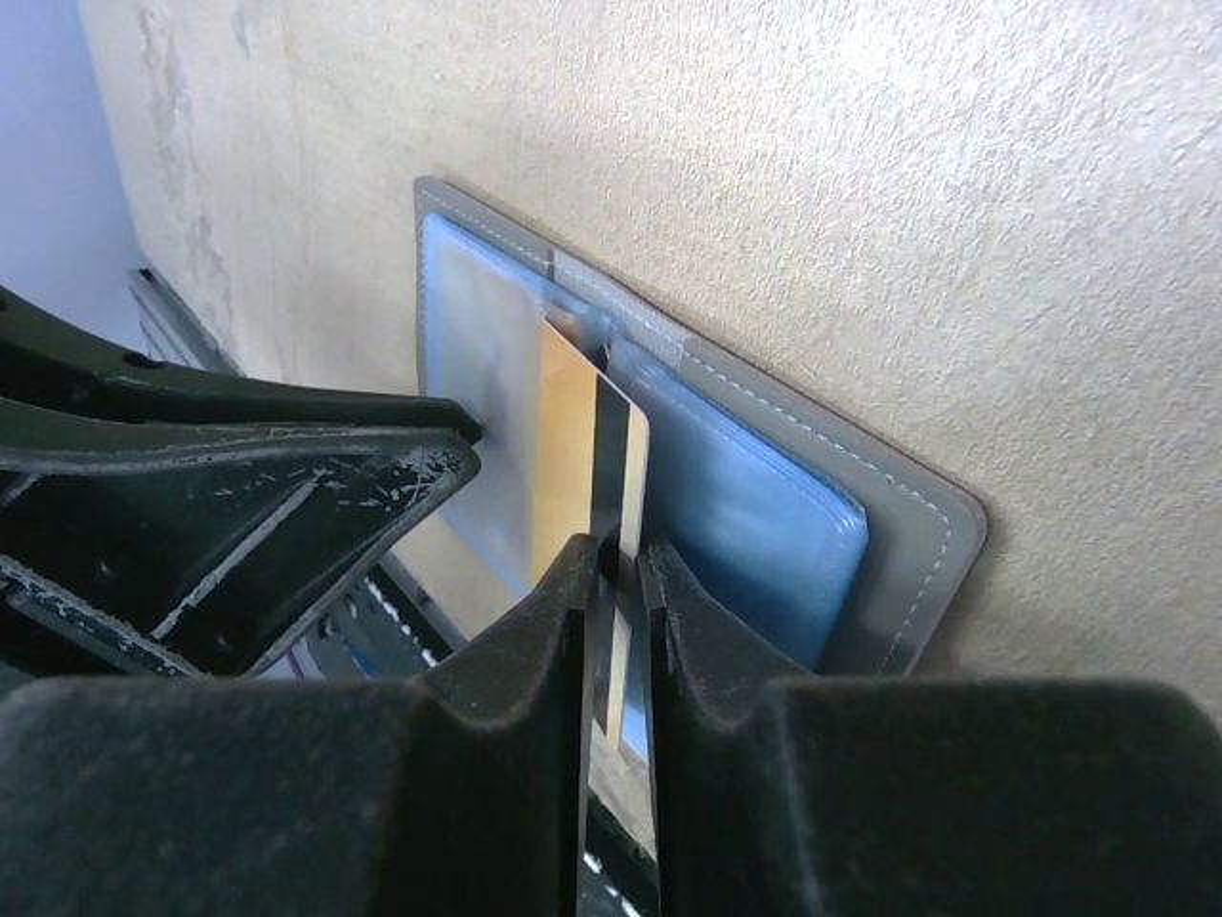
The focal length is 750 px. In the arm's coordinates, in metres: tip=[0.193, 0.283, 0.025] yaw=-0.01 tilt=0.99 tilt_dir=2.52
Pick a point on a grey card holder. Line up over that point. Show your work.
Grey card holder: pixel (927, 524)
Going straight down, the gripper lands at: (617, 548)
Gap right in the picture ≈ 0.056 m
Gap up in the picture ≈ 0.023 m
Picture right, in the arm's axes = (cos(yaw), sin(yaw)) = (cos(-0.01), sin(-0.01)) = (1.000, -0.010)
Picture up, in the arm's axes = (-sin(yaw), cos(yaw)) = (0.010, 1.000)
Move = gap right · picture right + gap up · picture up = 0.056 · (1.000, -0.010) + 0.023 · (0.010, 1.000) = (0.056, 0.022) m
New position = tip + move = (0.193, 0.283) + (0.056, 0.022) = (0.249, 0.305) m
Distance to move = √(0.056² + 0.022²) = 0.060 m
Lined up already (within 0.02 m)? 0.060 ≥ 0.02, so no
